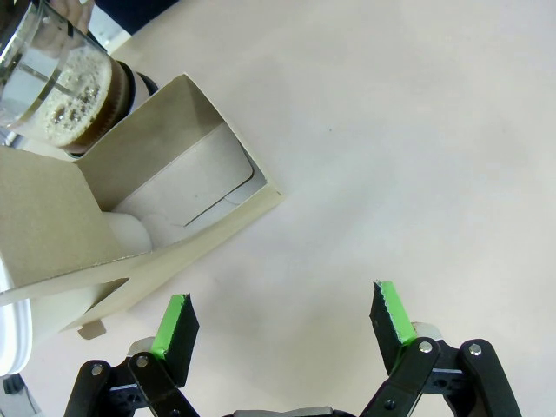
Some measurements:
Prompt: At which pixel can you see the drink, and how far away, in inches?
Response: (82, 105), 7 in

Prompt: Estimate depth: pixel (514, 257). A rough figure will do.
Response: 8 in

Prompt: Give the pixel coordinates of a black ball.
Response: No black ball in view, so I can't say.

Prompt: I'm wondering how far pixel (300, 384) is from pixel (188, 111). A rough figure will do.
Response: 9 in

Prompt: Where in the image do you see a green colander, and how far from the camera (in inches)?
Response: The camera can't see the green colander from here.

